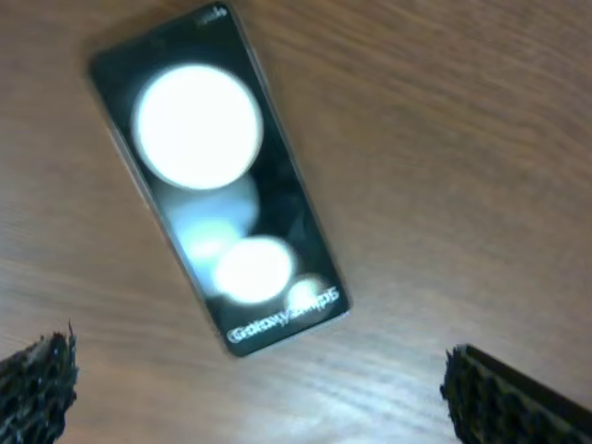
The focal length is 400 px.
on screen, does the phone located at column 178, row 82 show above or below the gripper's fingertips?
Above.

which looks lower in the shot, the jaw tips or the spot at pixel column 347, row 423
The spot at pixel column 347, row 423.

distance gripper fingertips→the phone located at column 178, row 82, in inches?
5 inches.

